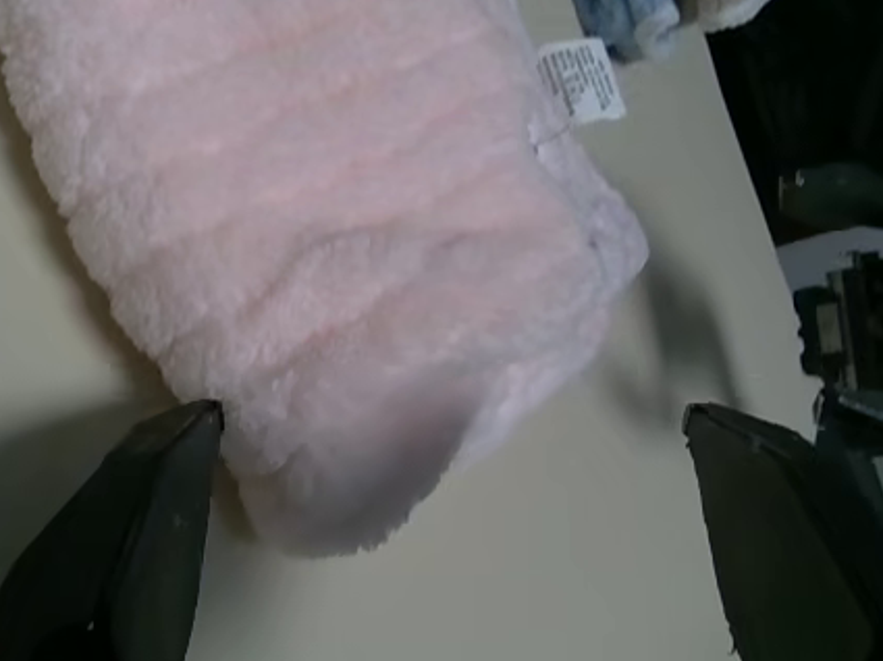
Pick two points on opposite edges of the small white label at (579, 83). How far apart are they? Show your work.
True span ≈ 2.4 cm
Edges: (567, 43), (591, 120)
Apparent span = √((591 - 567)² + (120 - 43)²) = 81 px
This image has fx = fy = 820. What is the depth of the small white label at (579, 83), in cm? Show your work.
Distance from the camera = focal length · true span / apparent span = 820 · 2.4 / 81 = 24.3 cm
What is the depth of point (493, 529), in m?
0.213
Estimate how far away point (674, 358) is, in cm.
38.9
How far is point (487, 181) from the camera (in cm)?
16.1
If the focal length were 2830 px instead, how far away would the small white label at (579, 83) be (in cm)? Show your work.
Distance from the camera = focal length · true span / apparent span = 2830 · 2.4 / 81 = 83.9 cm
